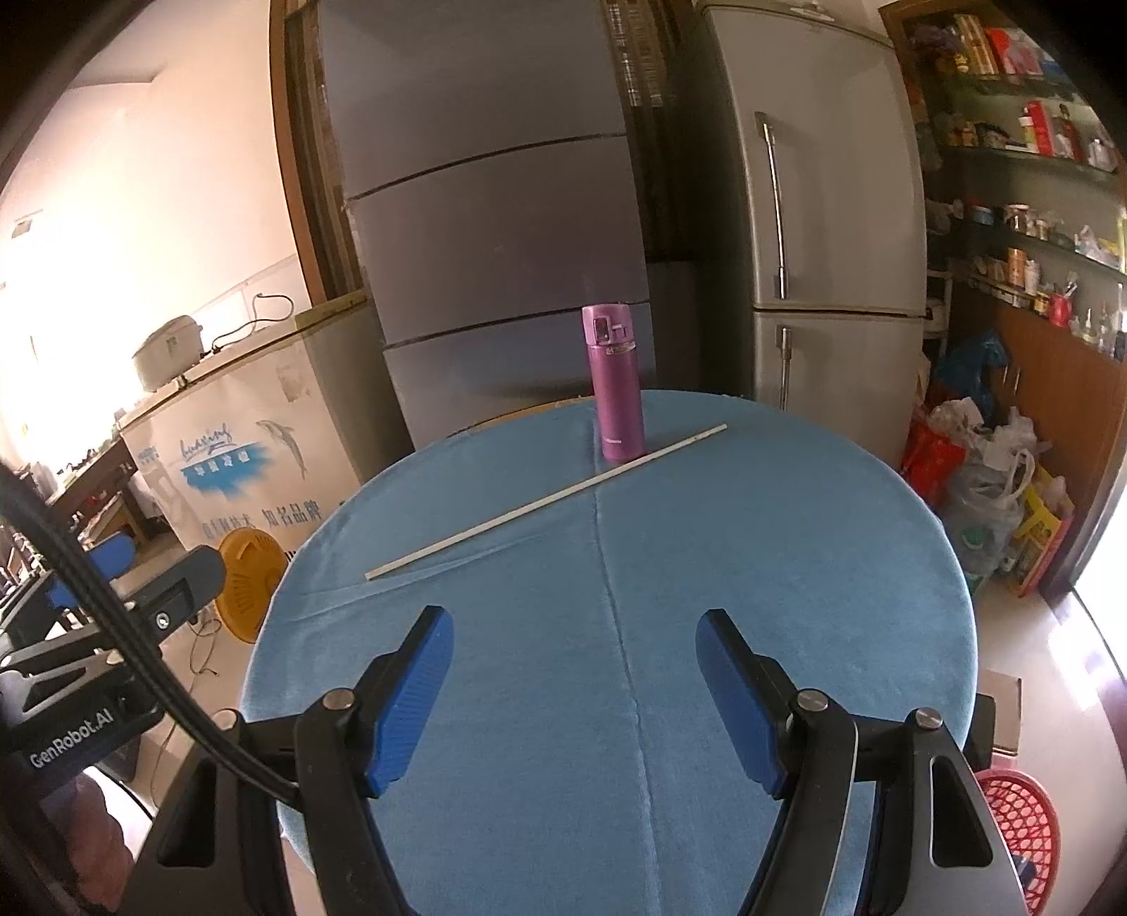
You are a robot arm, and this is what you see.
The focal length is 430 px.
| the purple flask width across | 0.060m |
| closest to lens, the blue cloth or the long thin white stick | The blue cloth |
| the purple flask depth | 0.502m |
